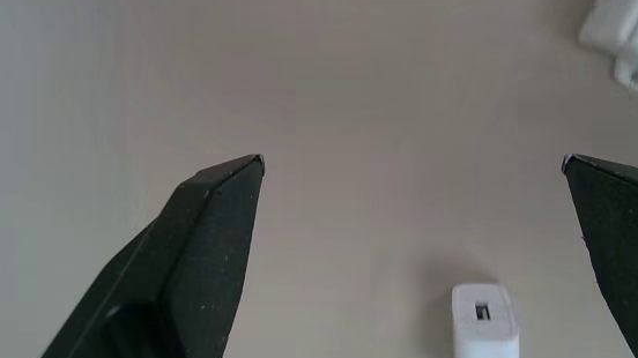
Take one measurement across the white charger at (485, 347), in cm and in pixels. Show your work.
Actual size ~ 2.3 cm
Opposite edges: (453, 348), (519, 346)
Size in pixels = sqrt((519 - 453)**2 + (348 - 346)**2) = 66 px
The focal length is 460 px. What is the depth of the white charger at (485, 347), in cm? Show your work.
Depth = focal length * actual size / size in pixels = 460 * 2.3 / 66 = 16.0 cm
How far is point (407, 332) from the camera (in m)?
0.199
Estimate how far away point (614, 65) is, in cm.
16.1
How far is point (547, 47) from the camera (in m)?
0.163
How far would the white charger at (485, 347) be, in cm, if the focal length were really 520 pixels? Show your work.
Depth = focal length * actual size / size in pixels = 520 * 2.3 / 66 = 18.1 cm
